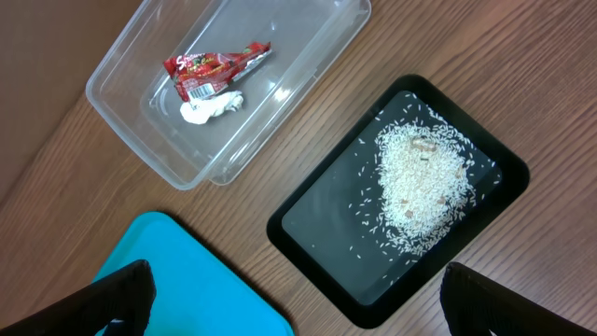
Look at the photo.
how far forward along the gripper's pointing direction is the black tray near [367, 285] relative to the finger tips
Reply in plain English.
For the fingertips to be even with the black tray near [367, 285], the arm must advance 0.23 m.
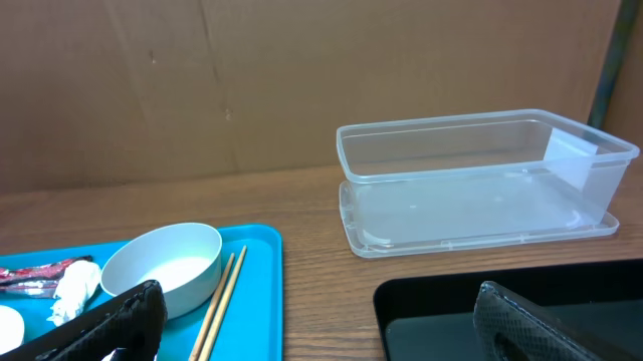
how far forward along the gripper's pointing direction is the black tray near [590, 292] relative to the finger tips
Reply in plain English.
For the fingertips to be even with the black tray near [590, 292], the arm must advance 0.16 m.
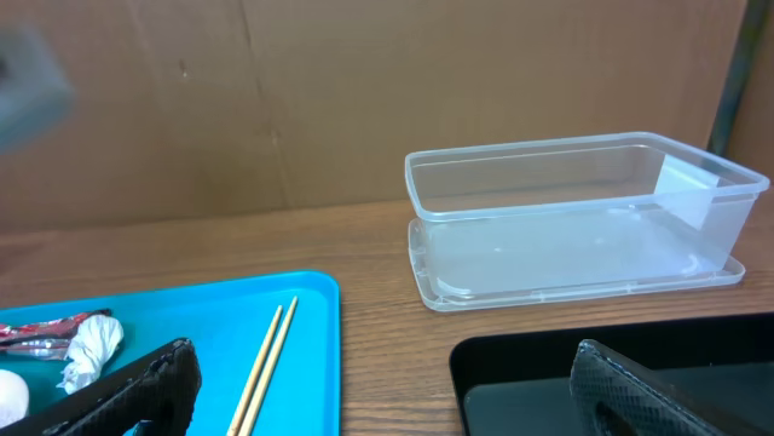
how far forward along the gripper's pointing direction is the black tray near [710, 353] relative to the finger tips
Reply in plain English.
For the fingertips to be even with the black tray near [710, 353], the arm must advance 0.16 m.
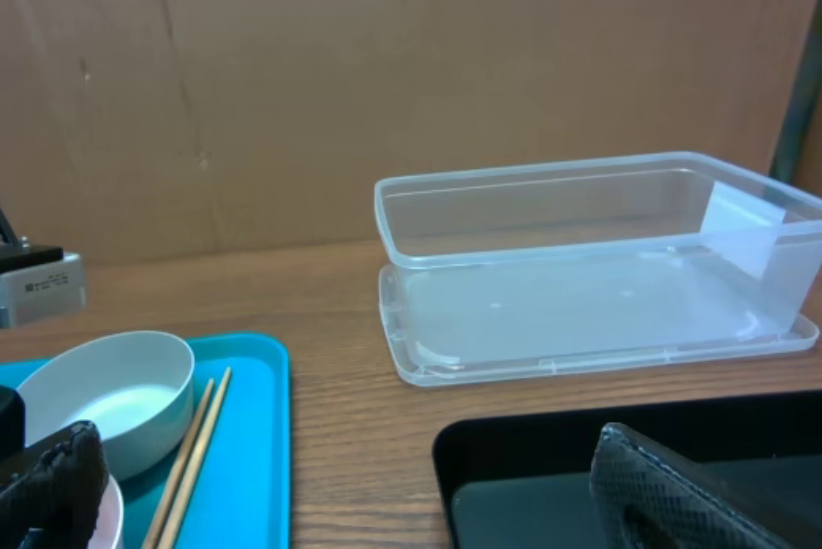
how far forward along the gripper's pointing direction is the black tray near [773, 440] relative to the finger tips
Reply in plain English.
For the fingertips to be even with the black tray near [773, 440], the arm must advance 0.16 m.
